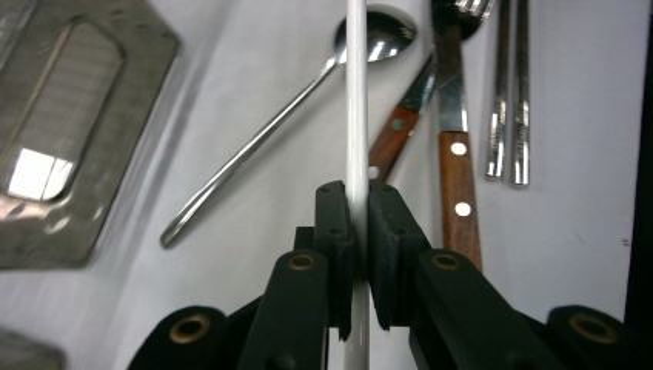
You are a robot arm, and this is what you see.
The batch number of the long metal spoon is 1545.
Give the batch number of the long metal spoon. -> The long metal spoon's batch number is 1545.
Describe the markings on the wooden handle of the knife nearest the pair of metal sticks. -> round, silvery rivet dots
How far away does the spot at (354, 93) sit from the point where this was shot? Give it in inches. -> 4.4
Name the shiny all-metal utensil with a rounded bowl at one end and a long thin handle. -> a spoon
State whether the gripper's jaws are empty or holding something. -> The jaws are holding a thin white rod.
